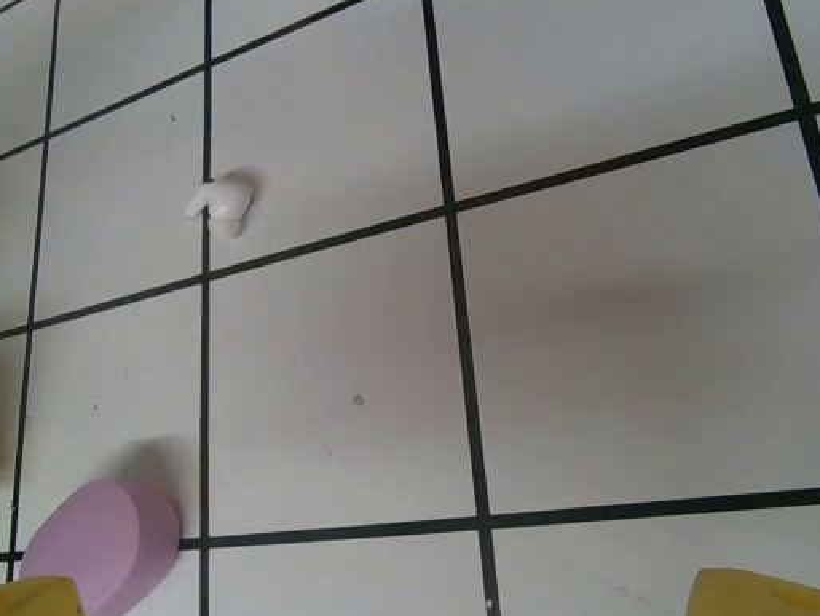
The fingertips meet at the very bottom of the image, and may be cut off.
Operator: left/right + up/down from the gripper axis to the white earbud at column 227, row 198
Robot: You'd move 2.2 inches left and 1.0 inches up.
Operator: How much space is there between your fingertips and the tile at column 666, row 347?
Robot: My estimate: 4.6 inches.
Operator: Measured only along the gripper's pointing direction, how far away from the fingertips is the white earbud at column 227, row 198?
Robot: Close to 6.8 inches.
